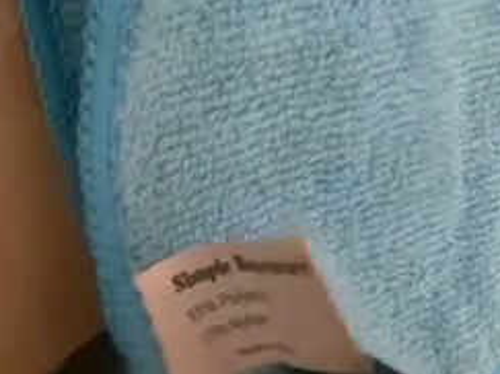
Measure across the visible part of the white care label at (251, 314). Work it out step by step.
Real size ~ 2.4 cm
Endpoints: (154, 330), (331, 302)
Size in the image = sqrt((331 - 154)**2 + (330 - 302)**2) = 179 px
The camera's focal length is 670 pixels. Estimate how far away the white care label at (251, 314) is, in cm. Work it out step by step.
Depth = focal length * real size / size in the image = 670 * 2.4 / 179 = 9.0 cm
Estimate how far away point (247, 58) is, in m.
0.099
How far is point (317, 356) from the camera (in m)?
0.094
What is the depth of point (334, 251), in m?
0.115
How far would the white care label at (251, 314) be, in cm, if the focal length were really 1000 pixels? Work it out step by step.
Depth = focal length * real size / size in the image = 1000 * 2.4 / 179 = 13.4 cm
